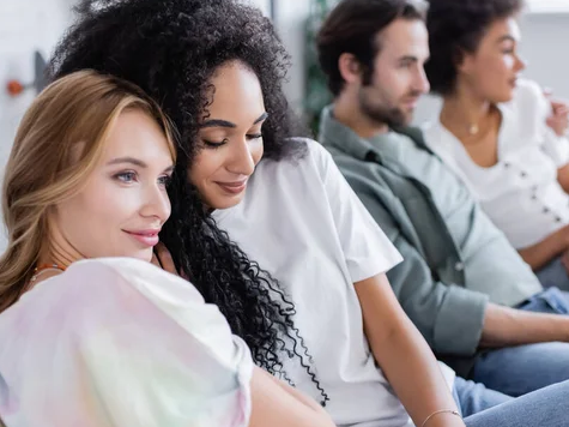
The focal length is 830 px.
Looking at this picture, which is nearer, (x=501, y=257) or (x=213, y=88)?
(x=213, y=88)

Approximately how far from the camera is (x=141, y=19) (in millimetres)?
1080

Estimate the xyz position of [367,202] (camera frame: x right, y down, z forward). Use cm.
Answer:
(17, -2, 168)

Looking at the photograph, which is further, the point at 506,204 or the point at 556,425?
the point at 506,204

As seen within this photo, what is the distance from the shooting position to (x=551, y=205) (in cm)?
217

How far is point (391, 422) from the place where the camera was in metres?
1.31

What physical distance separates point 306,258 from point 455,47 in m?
1.15

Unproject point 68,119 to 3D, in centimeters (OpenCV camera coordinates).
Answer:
(-25, -11, 96)

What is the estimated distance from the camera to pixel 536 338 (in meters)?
1.64

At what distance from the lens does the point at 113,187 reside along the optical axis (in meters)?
0.96

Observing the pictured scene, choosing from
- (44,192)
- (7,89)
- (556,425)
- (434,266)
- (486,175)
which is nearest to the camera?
(44,192)

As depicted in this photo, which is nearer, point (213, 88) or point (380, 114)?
point (213, 88)

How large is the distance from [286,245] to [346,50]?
2.53 feet

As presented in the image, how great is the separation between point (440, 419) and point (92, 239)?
580mm

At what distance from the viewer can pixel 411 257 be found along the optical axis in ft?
5.37

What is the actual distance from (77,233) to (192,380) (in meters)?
0.28

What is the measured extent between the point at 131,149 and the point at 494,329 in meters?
0.93

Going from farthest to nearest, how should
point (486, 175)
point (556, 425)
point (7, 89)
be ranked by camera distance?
point (7, 89) > point (486, 175) > point (556, 425)

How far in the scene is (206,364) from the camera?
0.80 meters

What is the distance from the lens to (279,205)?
131cm

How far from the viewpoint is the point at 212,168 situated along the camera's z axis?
3.81 ft

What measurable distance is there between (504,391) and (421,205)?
0.41 meters

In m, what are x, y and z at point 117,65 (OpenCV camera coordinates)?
(-0.21, -0.19, 1.06)
